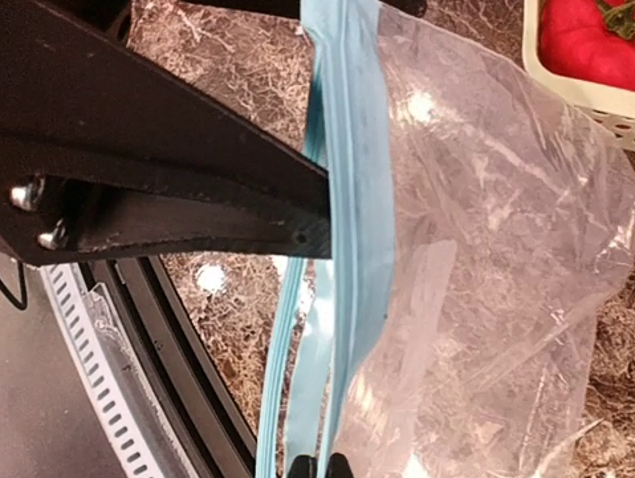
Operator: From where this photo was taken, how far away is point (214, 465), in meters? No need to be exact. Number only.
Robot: 0.28
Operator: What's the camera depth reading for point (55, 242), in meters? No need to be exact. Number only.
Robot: 0.08
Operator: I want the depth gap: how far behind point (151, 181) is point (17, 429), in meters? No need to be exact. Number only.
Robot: 0.30
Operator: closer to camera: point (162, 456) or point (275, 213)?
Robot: point (275, 213)
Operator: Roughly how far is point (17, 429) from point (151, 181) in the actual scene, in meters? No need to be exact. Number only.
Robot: 0.45
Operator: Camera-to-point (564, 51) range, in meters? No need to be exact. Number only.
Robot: 0.17
